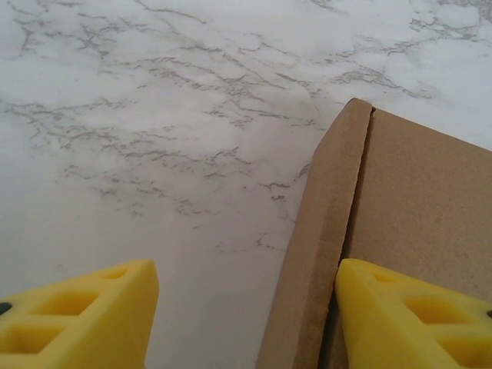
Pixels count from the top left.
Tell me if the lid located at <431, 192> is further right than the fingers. yes
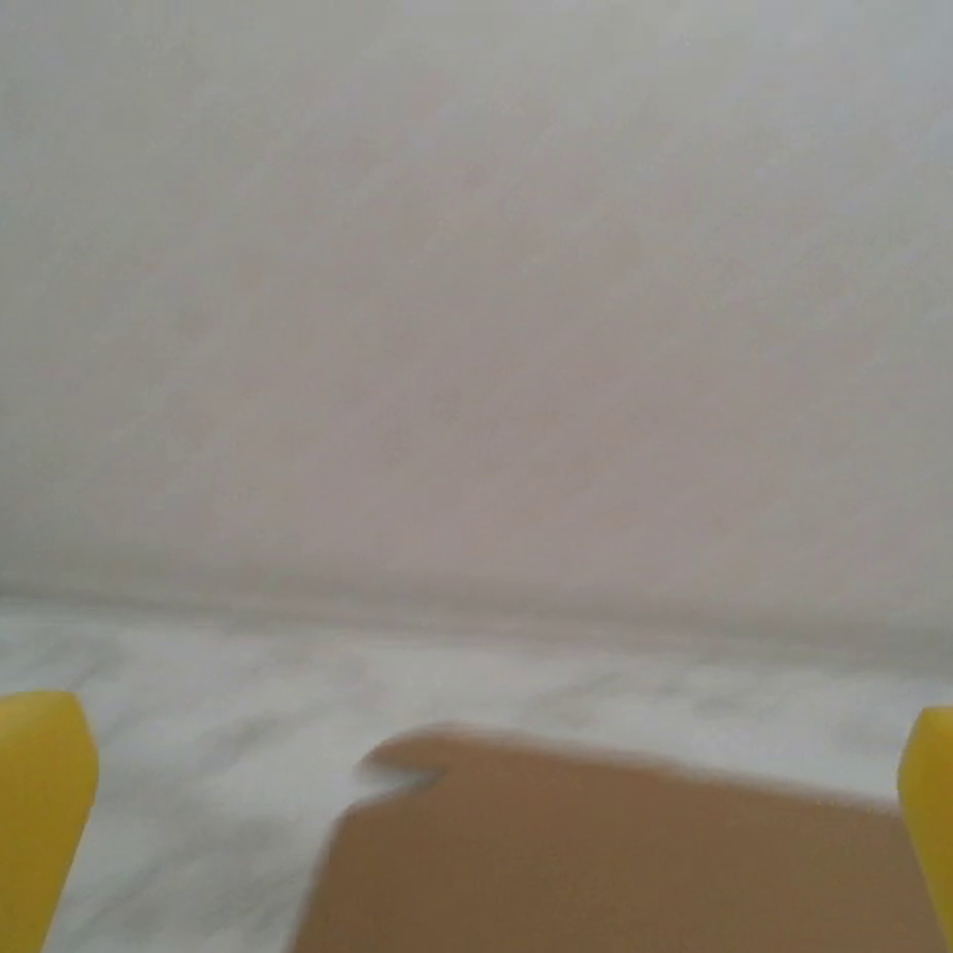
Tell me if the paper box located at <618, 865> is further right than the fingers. yes
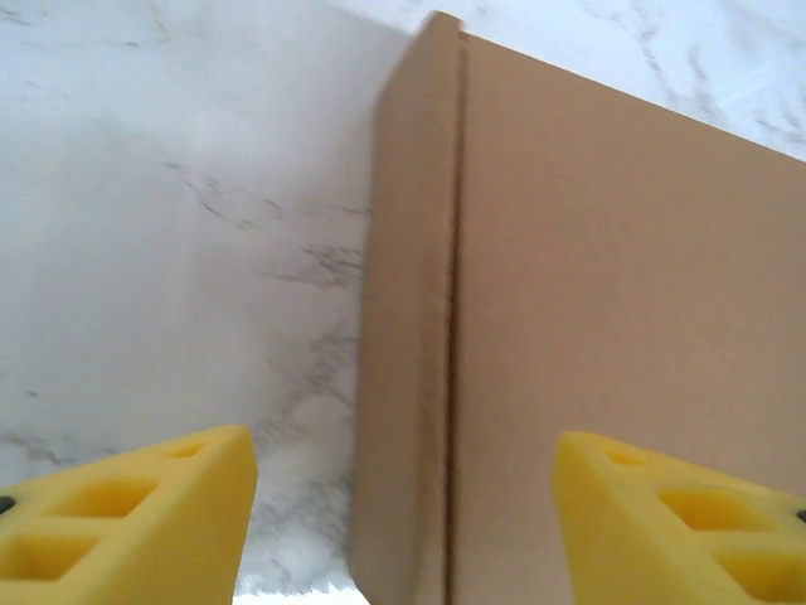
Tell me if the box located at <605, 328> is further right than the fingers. yes
